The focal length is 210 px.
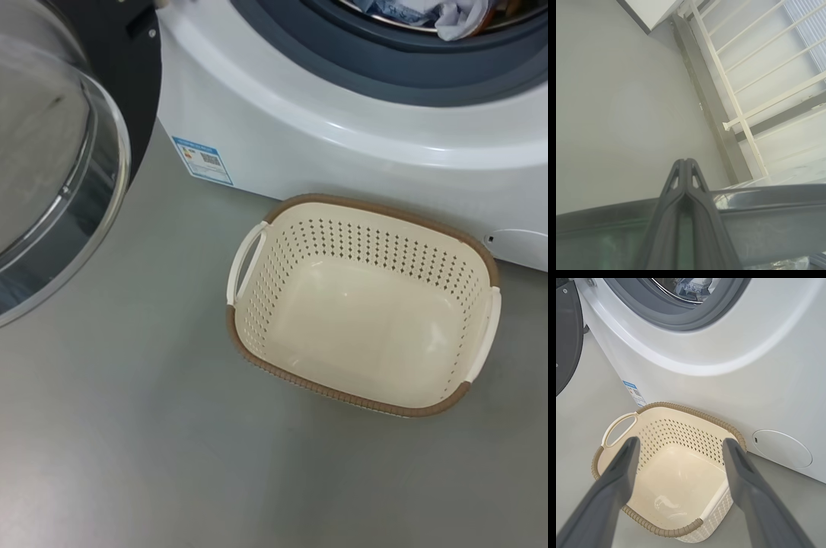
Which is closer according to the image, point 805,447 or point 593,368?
point 805,447

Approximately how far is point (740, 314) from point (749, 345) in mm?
40

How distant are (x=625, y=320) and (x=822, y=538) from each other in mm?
508

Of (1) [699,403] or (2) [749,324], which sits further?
(1) [699,403]

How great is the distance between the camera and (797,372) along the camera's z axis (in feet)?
0.786

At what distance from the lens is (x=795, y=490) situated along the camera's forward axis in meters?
0.389

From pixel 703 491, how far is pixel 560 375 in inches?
15.62

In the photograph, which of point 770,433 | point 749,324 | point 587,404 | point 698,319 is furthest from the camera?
point 587,404

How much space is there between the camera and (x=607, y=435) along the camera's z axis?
1.433 feet

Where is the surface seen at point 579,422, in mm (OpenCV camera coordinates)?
(-403, 33, 731)

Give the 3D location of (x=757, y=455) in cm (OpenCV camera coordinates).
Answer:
(13.9, 8.8, 45.1)

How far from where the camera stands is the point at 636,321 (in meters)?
0.386

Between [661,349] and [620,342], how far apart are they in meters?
0.109

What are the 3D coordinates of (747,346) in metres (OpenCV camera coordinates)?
(0.072, -0.086, 0.272)

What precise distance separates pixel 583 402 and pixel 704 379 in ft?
2.129

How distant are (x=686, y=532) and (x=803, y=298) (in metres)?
0.291

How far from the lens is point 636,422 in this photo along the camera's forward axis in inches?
18.96

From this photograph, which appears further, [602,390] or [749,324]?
[602,390]

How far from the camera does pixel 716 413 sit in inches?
16.08

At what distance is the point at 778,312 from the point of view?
0.716 feet

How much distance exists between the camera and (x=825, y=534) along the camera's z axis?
33.5cm

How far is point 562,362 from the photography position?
41.9cm

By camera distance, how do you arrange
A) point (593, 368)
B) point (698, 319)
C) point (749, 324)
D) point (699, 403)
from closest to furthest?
1. point (749, 324)
2. point (698, 319)
3. point (699, 403)
4. point (593, 368)
